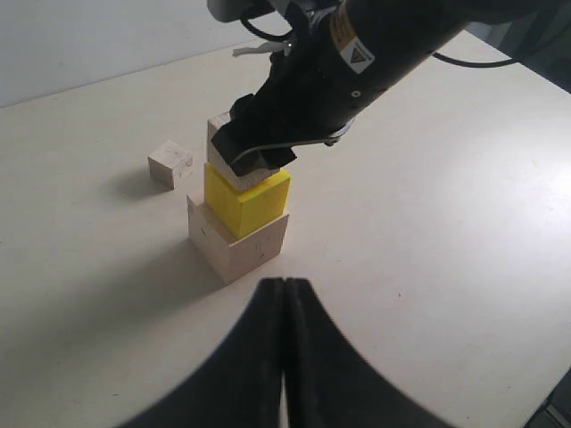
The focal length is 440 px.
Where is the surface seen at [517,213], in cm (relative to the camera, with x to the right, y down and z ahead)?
(32.7, 2.7, 61.9)

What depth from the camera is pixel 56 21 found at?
0.596 meters

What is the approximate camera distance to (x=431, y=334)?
481mm

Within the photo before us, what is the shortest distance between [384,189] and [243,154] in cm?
32.5

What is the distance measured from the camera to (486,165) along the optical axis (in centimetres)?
67.9

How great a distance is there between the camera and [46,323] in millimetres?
437

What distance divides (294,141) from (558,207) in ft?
1.628

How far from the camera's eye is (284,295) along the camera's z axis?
103 mm

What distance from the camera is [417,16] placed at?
0.790 ft

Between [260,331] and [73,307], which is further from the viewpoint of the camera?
[73,307]

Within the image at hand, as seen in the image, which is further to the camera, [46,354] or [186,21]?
[186,21]

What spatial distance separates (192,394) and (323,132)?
276mm

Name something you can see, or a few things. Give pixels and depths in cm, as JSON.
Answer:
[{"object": "tiny pale wood cube", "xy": [170, 162], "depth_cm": 54.9}]

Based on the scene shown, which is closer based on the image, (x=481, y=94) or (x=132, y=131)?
(x=132, y=131)

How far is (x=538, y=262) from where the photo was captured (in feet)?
1.856

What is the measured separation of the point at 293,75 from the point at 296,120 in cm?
3.3

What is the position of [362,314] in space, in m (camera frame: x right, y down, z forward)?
(0.087, 0.133, 0.486)

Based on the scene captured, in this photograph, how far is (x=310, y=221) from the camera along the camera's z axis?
1.846 feet
